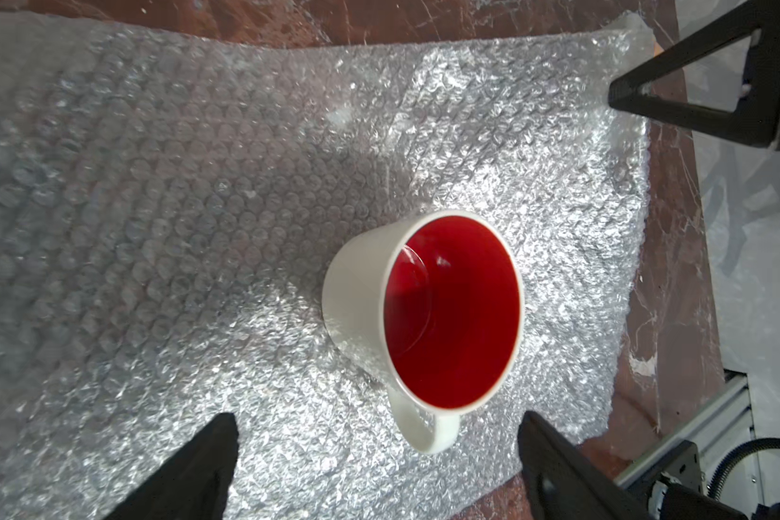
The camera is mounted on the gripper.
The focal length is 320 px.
Q: I need the approach-axis distance from the fingertips to the mug located at 449,309. Roughly is fine.
A: 10 cm
Q: Is my end effector aligned on the mug located at 449,309 inside 4.5 cm? (Y/N)
A: N
